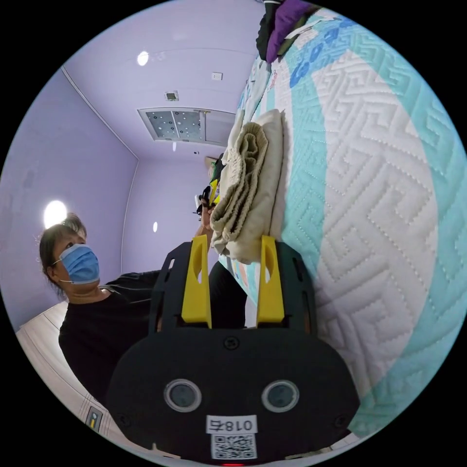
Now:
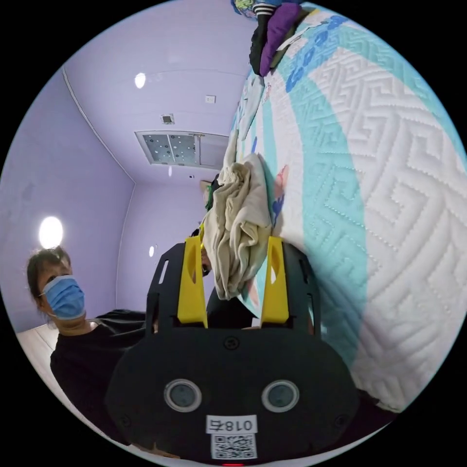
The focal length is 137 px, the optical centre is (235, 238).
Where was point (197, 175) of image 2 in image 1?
[202, 152]
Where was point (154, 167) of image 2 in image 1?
[158, 143]
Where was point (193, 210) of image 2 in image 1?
[197, 186]
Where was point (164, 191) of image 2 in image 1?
[168, 167]
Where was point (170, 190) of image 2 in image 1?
[174, 166]
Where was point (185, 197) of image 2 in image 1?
[189, 173]
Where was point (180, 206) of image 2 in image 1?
[184, 182]
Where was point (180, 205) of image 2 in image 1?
[184, 180]
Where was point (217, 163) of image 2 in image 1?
[222, 139]
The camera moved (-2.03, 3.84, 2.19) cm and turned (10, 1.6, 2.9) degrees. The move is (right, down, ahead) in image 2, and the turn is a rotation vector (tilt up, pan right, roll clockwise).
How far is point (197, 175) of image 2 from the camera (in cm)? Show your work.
In image 1: (202, 152)
Lens distortion: too large to triangulate
Depth by eye ~ 263.6 cm
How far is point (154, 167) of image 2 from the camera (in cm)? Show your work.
In image 1: (158, 143)
Lens distortion: too large to triangulate
Depth by eye ~ 233.6 cm
